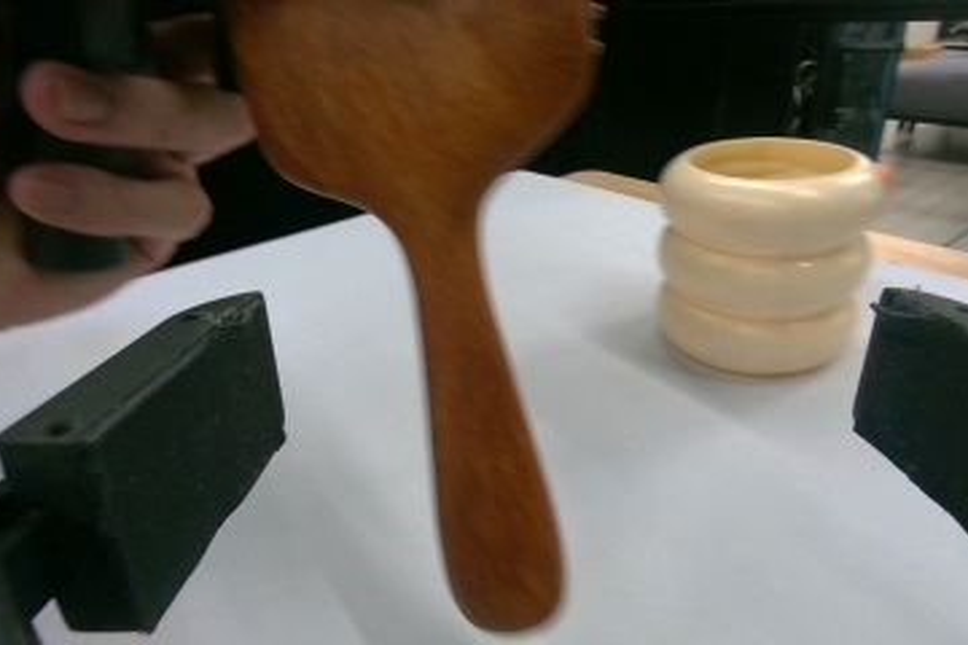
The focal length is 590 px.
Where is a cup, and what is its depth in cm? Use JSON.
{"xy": [775, 197], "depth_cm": 24.7}
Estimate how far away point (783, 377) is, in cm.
29.3
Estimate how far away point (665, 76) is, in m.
1.331
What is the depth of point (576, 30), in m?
0.111
